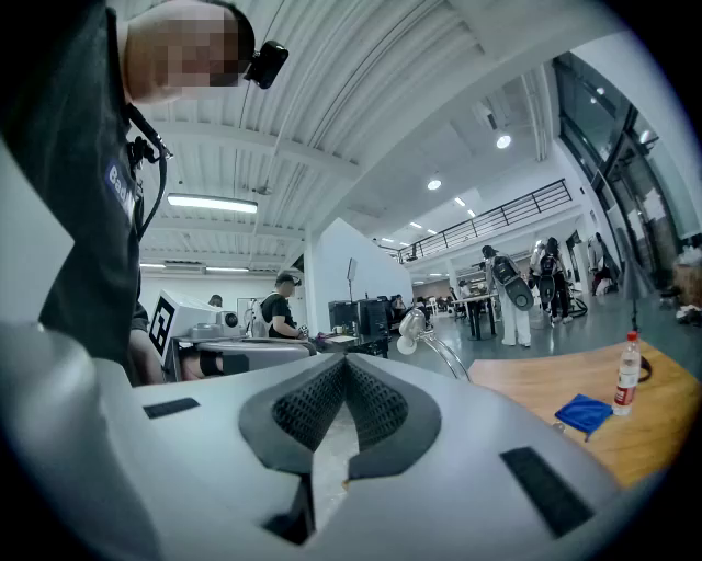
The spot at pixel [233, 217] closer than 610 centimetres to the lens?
yes
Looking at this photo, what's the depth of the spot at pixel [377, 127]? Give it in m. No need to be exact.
1.40 metres
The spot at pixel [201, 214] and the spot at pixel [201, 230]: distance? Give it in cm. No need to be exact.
34 centimetres
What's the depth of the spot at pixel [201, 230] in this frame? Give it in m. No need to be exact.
2.44 metres
